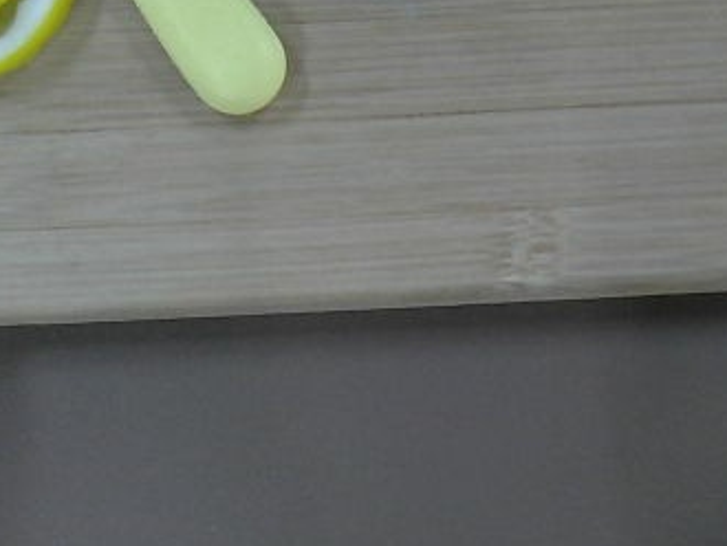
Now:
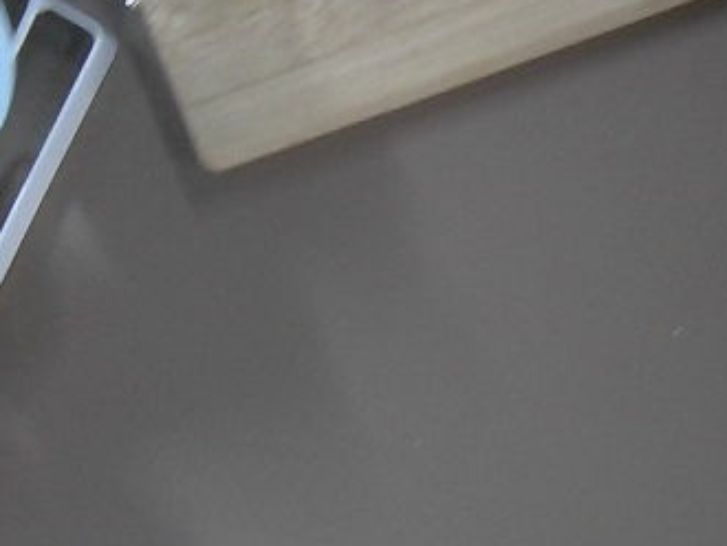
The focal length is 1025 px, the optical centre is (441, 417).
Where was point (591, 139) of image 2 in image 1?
[302, 446]
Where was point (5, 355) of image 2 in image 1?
out of view
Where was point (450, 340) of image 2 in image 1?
out of view
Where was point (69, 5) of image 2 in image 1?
out of view
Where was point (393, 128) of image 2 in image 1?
[39, 347]
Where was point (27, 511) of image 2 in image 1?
out of view
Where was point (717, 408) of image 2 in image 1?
out of view
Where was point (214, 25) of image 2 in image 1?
out of view
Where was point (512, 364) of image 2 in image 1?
out of view
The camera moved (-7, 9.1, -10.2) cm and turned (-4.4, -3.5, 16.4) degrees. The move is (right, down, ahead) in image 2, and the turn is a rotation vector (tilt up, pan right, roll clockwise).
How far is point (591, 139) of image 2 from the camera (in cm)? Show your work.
Same point in image 1: (302, 446)
Lens distortion: small
With the camera's turn undone = (302, 446) rotated by (4.4, 3.5, -16.4) degrees = (367, 397)
Disparity in y = 397 - 139 = 258 px
Pixels from centre = 397 - 417 = -20 px
Depth = (focal length * move down - pixels from centre * move ahead) / disparity = (1025 * 9.1 - (-20) * (-10.2)) / 258 = (9327.5 - 204) / 258 = 9123.5 / 258 = 35.4 cm
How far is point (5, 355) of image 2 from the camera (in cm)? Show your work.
Same point in image 1: out of view, so can't triangulate
Depth by eye ≈ 37.5 cm
